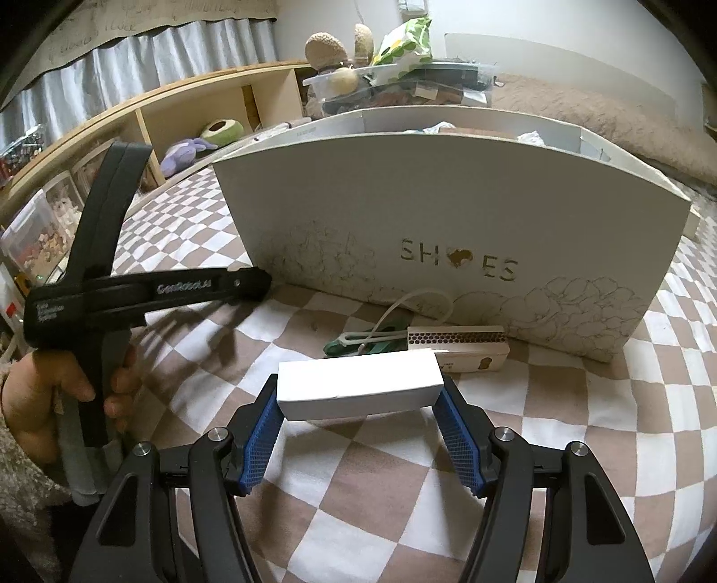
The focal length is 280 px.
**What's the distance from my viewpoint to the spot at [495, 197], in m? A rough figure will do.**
0.10 m

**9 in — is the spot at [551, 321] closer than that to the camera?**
yes

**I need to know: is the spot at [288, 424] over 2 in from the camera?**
yes

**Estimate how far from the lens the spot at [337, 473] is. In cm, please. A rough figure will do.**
11 cm

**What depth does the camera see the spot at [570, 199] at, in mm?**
85 mm

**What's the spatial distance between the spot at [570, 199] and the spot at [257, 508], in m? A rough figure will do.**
0.20 m

